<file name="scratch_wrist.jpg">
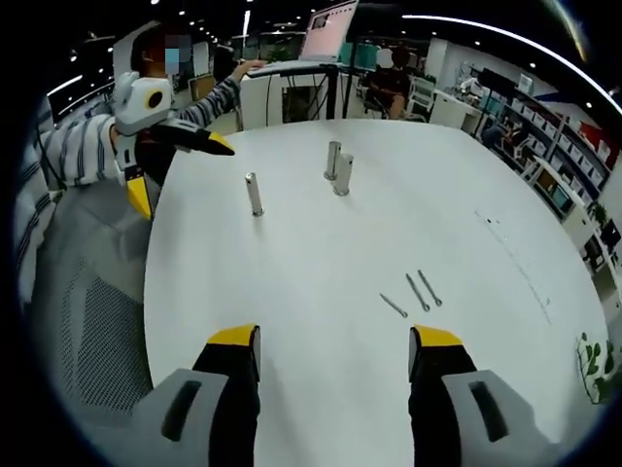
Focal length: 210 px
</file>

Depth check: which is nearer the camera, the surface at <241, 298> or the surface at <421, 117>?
surface at <241, 298>

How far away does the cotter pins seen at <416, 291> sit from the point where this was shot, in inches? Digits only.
8.7

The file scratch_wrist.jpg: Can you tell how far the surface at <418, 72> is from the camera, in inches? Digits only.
101.9

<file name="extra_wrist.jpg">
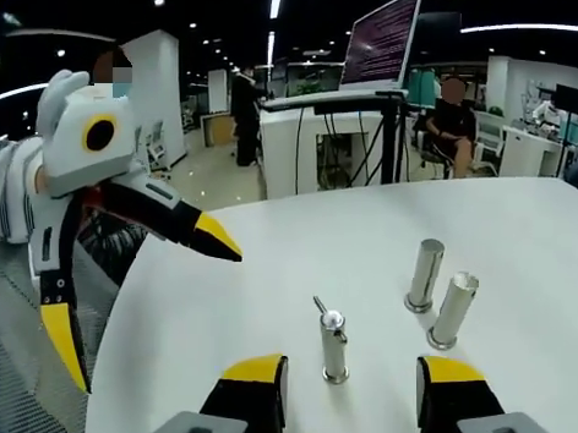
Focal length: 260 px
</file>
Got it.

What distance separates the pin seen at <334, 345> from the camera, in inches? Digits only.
5.2

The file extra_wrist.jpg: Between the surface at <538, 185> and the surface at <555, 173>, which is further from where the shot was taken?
surface at <555, 173>

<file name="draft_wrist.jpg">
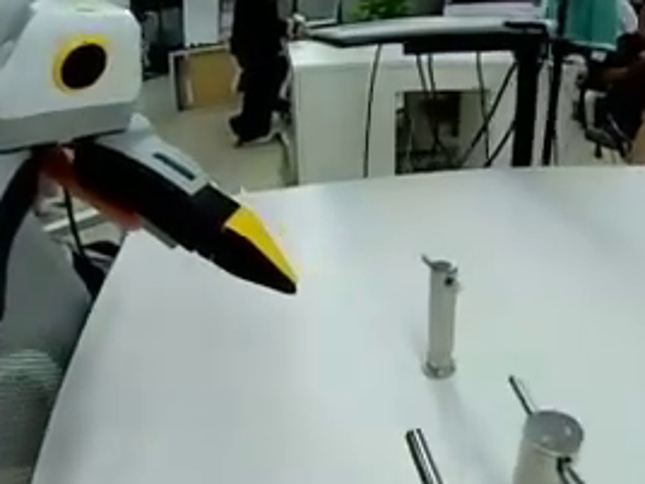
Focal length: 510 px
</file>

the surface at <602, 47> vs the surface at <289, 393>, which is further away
surface at <602, 47>

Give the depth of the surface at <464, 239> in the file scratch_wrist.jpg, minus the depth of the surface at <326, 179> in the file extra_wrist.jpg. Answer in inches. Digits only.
-87.2

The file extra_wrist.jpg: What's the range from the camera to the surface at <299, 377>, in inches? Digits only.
6.2

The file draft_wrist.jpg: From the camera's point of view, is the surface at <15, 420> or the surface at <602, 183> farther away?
surface at <602, 183>

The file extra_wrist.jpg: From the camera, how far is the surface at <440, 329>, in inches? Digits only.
6.0

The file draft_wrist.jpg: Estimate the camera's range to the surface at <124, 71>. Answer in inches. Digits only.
8.6

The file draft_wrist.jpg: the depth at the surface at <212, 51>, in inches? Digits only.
200.7

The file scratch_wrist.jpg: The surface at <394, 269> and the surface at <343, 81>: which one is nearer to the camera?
surface at <394, 269>

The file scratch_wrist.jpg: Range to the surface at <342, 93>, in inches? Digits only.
65.0

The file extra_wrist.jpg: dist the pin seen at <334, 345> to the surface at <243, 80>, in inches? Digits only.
146.5

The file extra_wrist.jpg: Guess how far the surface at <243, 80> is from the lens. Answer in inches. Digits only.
126.5

